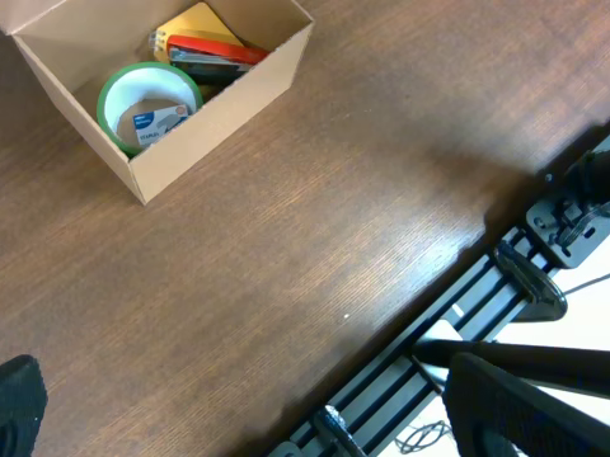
1. Someone sees this photo reflected in a mirror. Which half, right or left, should they look at to find the yellow notepad at (196, 24)?
right
2. Is a small rightward camera yaw a good way to centre the green tape roll at (151, 80)?
no
